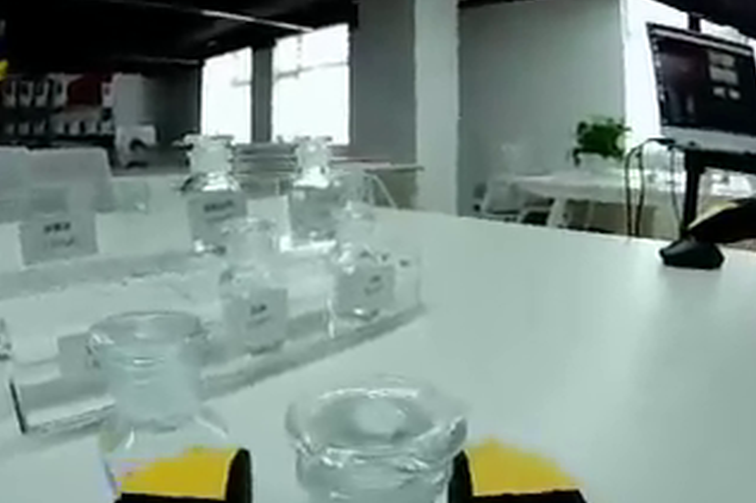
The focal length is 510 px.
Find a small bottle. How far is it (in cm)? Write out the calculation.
Position in the image: (253, 296)
Opposite edges: (247, 217), (259, 350)
Span in pixels = √((259 - 247)² + (350 - 217)²) = 134 px
Real span ≈ 9.2 cm
Depth = focal length · real span / span in pixels = 510 · 9.2 / 134 = 35.0 cm
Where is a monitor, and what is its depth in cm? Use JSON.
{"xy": [704, 75], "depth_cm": 83.7}
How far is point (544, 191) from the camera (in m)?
2.245
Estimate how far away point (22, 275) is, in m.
0.250
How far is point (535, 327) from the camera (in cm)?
39.4
